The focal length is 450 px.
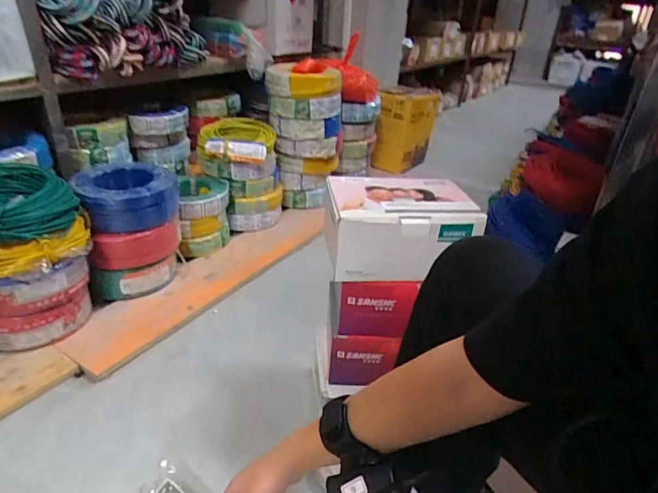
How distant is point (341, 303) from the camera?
0.66m

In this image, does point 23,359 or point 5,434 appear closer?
point 5,434

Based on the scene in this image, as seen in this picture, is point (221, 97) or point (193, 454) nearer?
point (193, 454)

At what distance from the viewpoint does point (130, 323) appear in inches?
37.77

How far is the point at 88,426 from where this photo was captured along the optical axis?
75.0cm

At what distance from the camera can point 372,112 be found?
1.53m

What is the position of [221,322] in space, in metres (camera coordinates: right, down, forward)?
(-0.234, 0.166, 0.984)

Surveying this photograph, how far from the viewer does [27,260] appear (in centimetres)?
76.8

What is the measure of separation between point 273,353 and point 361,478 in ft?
1.87

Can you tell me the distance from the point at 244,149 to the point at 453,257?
34.08 inches

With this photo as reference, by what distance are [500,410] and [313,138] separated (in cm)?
114.0

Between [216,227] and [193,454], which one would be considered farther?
[216,227]

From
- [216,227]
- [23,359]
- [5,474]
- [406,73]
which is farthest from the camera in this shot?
[406,73]

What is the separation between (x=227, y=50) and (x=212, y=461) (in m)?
1.04

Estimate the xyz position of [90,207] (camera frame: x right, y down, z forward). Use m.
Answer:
(-0.479, -0.077, 0.904)

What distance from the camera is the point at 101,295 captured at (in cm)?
98.3

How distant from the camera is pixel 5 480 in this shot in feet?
2.19

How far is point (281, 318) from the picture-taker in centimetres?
101.1

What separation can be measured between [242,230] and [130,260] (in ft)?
1.33

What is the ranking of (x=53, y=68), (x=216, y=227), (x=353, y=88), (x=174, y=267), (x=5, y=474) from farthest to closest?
(x=353, y=88) > (x=216, y=227) > (x=174, y=267) > (x=53, y=68) > (x=5, y=474)

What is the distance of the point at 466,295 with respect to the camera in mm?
473

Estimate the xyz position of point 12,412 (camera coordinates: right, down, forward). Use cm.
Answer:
(-53.3, 27.9, 75.7)

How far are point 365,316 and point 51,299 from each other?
1.924ft
